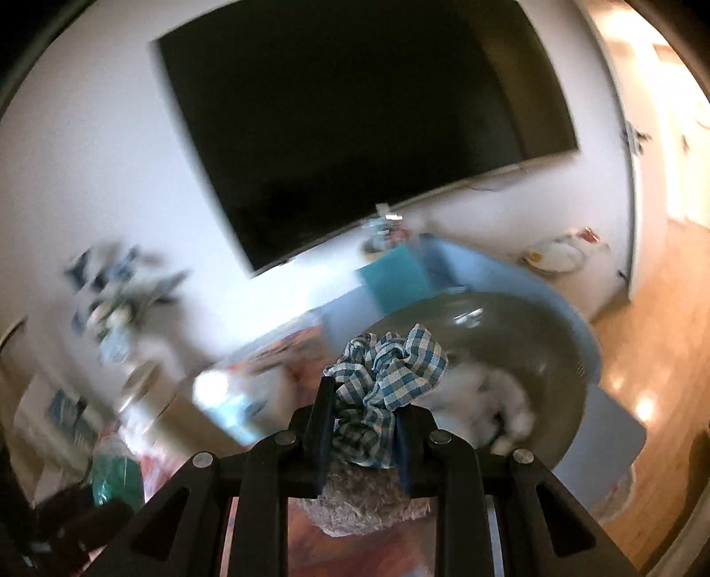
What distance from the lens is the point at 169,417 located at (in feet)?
0.624

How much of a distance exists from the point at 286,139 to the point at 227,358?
48.1 centimetres

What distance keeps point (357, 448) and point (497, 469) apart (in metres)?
0.051

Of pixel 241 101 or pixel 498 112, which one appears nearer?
pixel 241 101

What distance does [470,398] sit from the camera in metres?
0.241

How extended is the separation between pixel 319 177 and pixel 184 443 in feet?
1.377

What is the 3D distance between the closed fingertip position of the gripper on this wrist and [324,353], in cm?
34.2

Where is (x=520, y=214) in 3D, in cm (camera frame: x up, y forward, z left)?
(30.8, 68.9, -49.5)

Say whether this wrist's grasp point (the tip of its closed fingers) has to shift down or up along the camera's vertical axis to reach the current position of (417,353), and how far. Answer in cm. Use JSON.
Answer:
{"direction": "up", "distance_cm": 2.1}

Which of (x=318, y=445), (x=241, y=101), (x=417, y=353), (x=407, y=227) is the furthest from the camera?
(x=407, y=227)

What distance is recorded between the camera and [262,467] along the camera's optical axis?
0.062 meters

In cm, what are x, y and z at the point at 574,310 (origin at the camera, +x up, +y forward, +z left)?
(0.7, 25.6, -26.3)

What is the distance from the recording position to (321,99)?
0.348 meters

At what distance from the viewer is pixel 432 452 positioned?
0.237 feet

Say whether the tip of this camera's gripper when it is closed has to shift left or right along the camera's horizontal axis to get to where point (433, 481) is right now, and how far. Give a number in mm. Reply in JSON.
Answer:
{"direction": "right", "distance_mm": 20}

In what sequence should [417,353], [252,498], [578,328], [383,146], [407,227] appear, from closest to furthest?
1. [252,498]
2. [417,353]
3. [578,328]
4. [383,146]
5. [407,227]

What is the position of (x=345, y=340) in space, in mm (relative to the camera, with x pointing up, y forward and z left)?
(-44, 484, 22)

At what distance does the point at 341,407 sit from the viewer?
0.104 metres

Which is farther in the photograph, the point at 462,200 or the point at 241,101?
the point at 462,200

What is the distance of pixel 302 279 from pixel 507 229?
0.604m

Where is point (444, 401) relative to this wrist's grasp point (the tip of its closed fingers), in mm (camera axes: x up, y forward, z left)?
(-46, 118, -82)

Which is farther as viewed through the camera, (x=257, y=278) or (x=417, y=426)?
(x=257, y=278)

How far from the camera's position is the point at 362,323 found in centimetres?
50.9

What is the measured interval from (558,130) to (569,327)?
2.190ft

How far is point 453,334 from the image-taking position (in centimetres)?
33.5

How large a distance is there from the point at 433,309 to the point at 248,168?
1.183 ft

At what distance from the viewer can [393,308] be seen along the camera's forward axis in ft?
1.468
